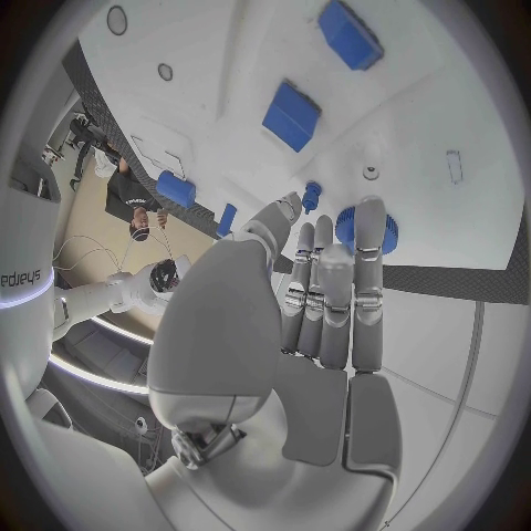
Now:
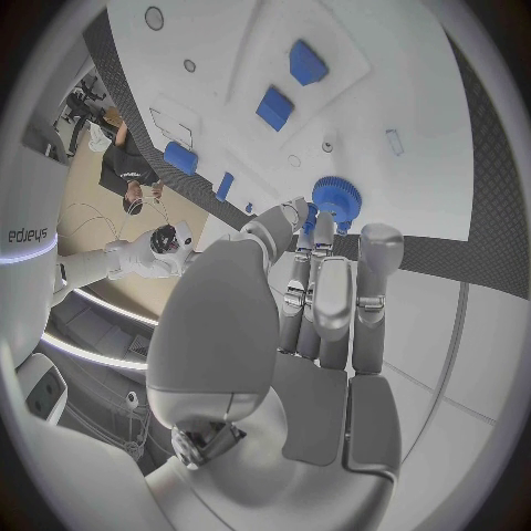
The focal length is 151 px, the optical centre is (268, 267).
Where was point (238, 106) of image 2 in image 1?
[236, 120]
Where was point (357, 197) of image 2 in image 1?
[396, 231]
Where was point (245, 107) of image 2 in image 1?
[245, 120]
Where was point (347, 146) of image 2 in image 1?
[392, 170]
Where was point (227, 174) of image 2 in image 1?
[228, 205]
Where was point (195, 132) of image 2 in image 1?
[185, 159]
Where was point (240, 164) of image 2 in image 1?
[244, 193]
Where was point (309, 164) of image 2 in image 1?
[334, 192]
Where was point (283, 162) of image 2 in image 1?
[299, 190]
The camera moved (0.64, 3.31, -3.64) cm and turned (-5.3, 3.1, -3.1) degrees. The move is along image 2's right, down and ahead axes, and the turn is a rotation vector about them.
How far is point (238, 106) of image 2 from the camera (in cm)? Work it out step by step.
Match in image 1: (236, 120)
Lens distortion: too large to triangulate
Depth by eye ≈ 11.2 cm
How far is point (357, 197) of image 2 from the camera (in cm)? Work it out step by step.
Match in image 1: (396, 231)
Lens distortion: too large to triangulate
Depth by eye ≈ 13.8 cm
